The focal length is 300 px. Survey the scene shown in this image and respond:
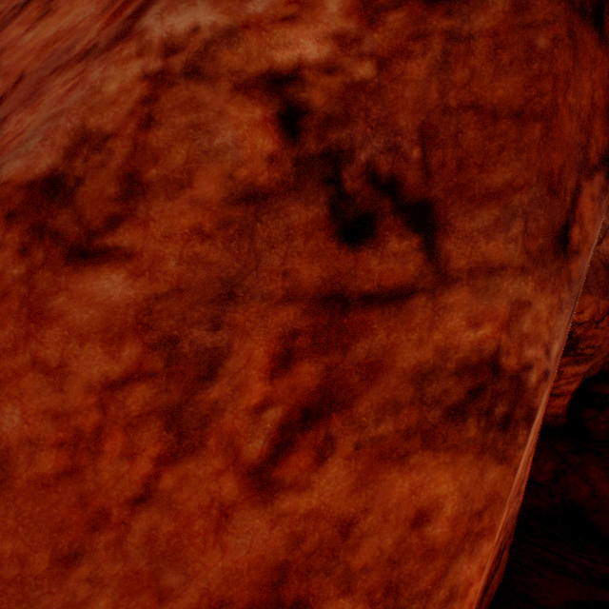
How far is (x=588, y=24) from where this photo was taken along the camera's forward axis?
5.75 feet

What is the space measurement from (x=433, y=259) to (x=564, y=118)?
1.18m

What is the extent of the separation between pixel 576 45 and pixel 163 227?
96.8 inches

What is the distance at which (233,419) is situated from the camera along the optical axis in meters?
1.47

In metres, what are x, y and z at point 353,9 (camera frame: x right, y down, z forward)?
(0.25, -1.48, 1.53)

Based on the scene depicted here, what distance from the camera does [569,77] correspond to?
67.6 inches

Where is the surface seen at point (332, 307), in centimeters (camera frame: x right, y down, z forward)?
(14, 2, 151)

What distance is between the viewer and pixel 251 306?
1.46m

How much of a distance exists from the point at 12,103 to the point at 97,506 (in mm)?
2432

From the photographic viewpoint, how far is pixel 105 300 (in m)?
1.38

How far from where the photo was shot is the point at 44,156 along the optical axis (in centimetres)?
151

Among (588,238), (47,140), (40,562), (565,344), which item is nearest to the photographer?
(40,562)

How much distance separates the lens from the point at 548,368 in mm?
2035

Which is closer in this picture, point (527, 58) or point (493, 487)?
point (527, 58)

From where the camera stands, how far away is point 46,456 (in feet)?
4.43

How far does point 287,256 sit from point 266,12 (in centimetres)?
123

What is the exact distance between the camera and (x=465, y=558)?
1.78 meters

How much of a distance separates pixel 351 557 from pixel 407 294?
4.55 feet

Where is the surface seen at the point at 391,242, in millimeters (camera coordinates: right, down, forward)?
(441, -316, 1543)

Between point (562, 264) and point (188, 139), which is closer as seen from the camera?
point (188, 139)

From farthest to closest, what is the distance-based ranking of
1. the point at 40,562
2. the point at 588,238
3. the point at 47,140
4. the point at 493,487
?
the point at 588,238 → the point at 493,487 → the point at 47,140 → the point at 40,562

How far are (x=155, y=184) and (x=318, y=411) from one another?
133 cm
